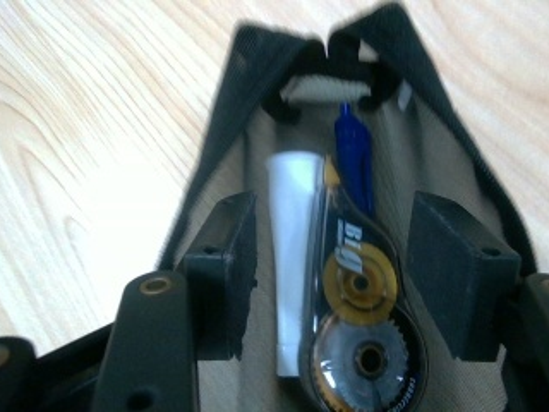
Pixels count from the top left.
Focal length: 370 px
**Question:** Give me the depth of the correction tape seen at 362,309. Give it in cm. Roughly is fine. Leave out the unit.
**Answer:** 14

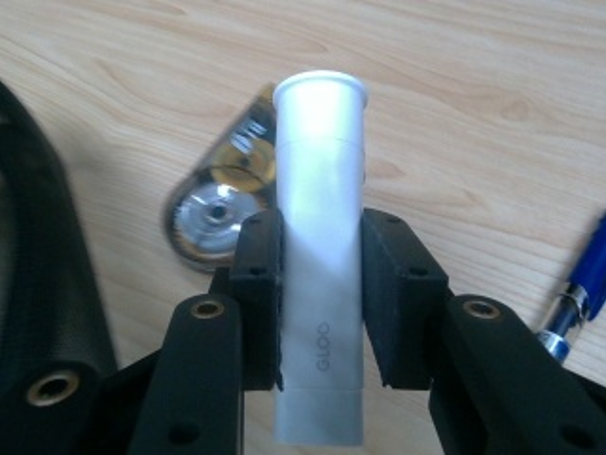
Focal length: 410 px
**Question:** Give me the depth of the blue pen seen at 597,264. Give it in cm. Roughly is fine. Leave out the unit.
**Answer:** 16

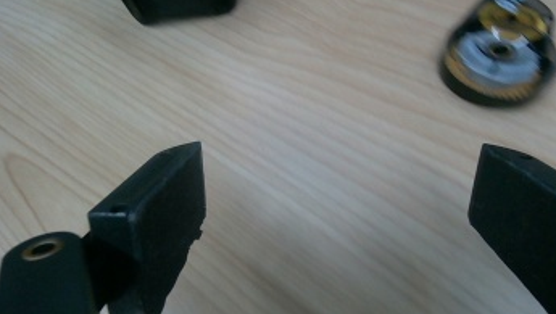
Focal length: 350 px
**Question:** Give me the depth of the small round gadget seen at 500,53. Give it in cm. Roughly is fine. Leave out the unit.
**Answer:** 15

